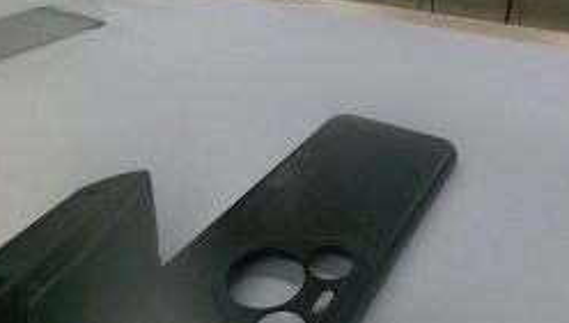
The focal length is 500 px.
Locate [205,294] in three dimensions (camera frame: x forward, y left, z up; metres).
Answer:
(0.189, 0.028, -0.049)

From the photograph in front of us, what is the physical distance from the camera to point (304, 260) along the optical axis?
196 millimetres

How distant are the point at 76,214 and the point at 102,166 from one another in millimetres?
215

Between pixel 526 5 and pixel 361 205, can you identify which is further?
pixel 526 5

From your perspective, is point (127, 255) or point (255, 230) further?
point (255, 230)

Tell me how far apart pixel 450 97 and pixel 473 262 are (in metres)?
0.153

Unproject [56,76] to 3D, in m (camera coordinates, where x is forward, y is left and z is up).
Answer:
(0.388, 0.165, 0.063)

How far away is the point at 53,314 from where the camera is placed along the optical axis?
66 millimetres

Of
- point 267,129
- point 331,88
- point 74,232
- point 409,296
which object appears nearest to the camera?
point 74,232

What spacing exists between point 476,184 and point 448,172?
0.015m

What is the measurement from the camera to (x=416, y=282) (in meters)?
0.197

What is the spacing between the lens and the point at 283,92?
0.345m

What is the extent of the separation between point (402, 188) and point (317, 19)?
0.910 feet

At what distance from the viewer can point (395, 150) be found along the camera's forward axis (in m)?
0.256

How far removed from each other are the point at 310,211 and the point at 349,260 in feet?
0.104

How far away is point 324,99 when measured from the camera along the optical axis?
0.332 meters

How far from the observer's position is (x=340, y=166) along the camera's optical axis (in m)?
0.248

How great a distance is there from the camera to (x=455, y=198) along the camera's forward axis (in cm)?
23.8

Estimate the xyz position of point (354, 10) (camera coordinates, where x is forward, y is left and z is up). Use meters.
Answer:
(0.554, -0.080, 0.171)

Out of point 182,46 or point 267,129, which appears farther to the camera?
point 182,46

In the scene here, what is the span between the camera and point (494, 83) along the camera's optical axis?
336 millimetres

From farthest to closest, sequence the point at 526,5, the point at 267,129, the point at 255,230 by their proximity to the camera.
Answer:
the point at 526,5 → the point at 267,129 → the point at 255,230

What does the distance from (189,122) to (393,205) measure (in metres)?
0.151
